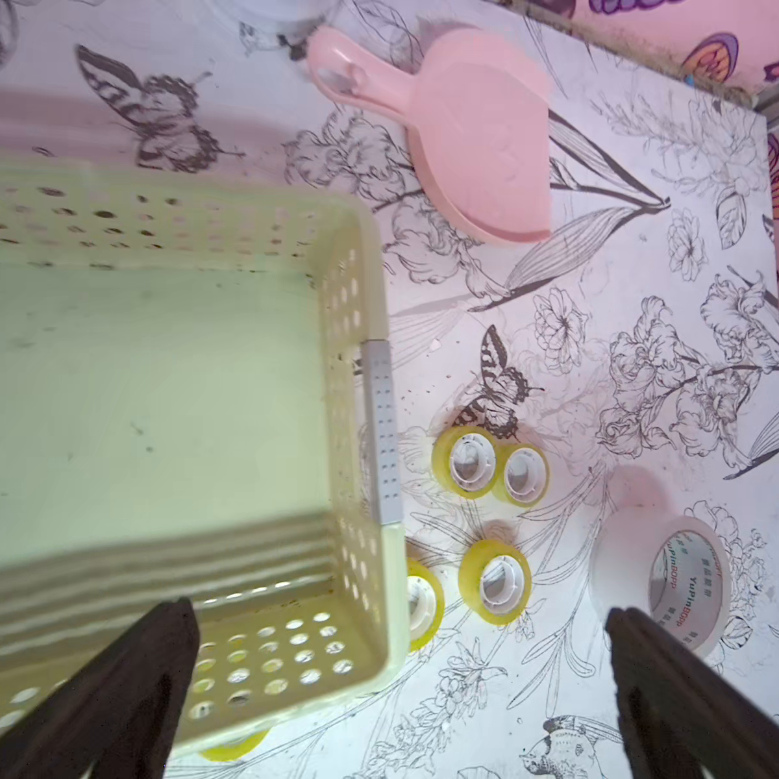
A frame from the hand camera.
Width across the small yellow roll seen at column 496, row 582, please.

~2.0 inches

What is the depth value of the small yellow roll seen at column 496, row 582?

~12.2 inches

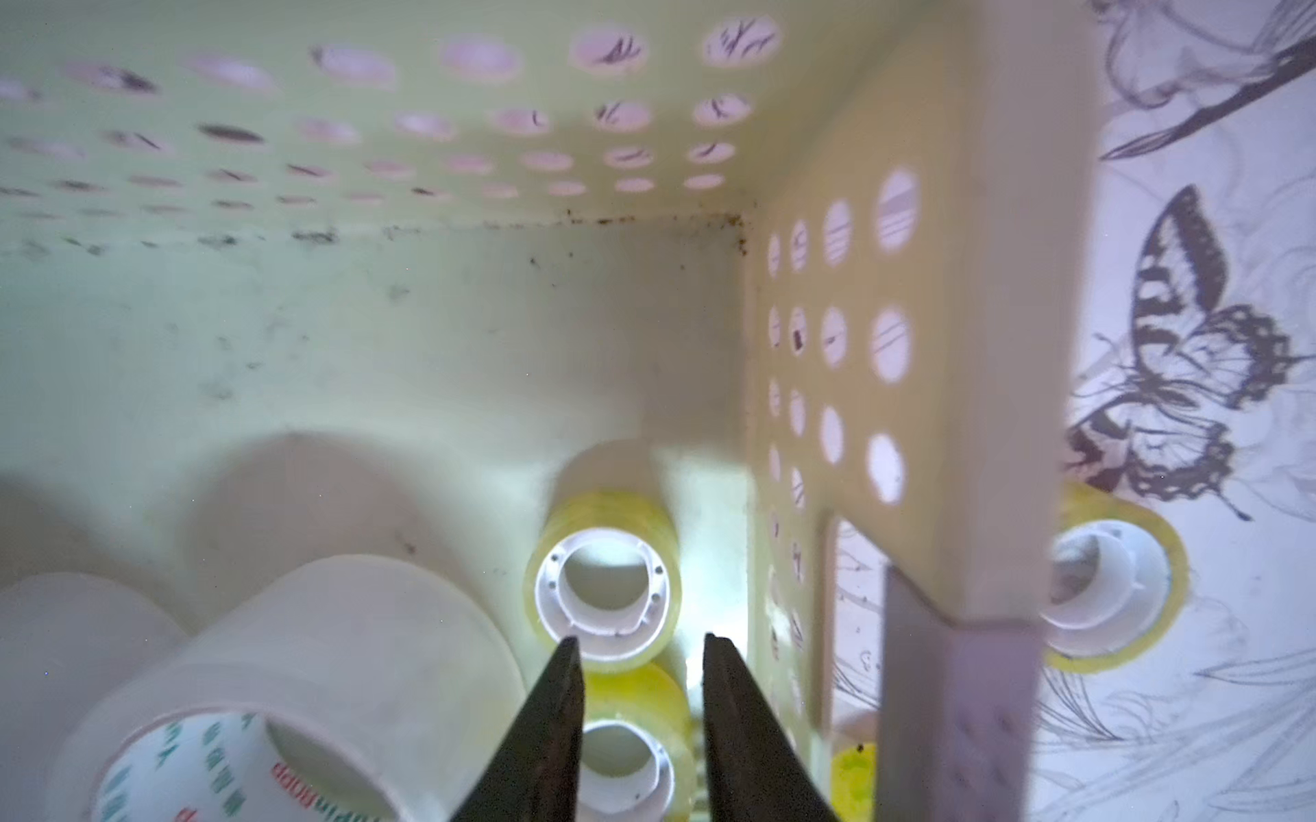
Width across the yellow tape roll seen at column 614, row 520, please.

~1.7 inches

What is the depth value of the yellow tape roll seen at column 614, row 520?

~4.8 inches

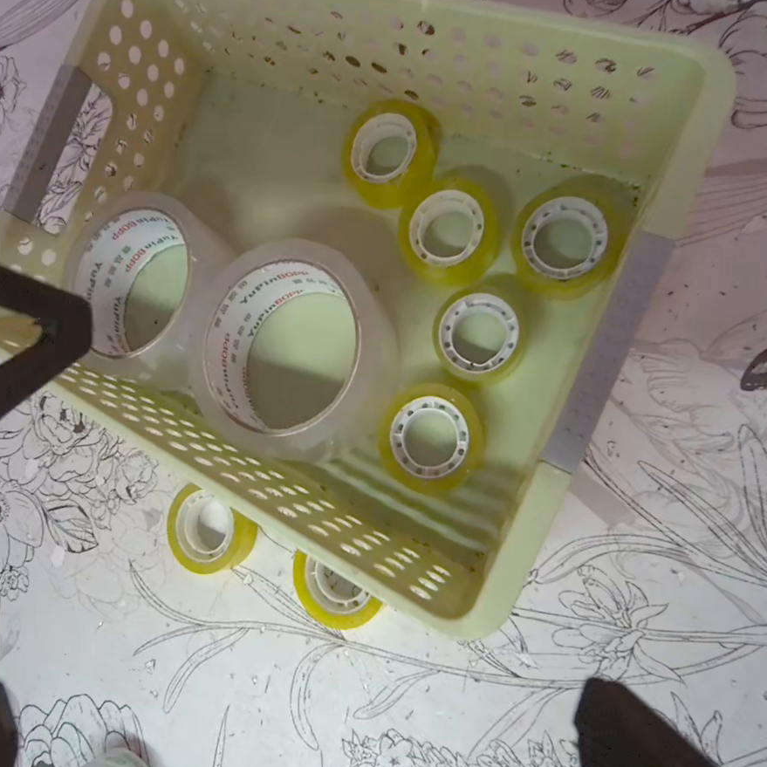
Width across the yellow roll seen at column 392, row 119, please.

~1.9 inches

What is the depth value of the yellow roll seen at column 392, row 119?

~12.4 inches

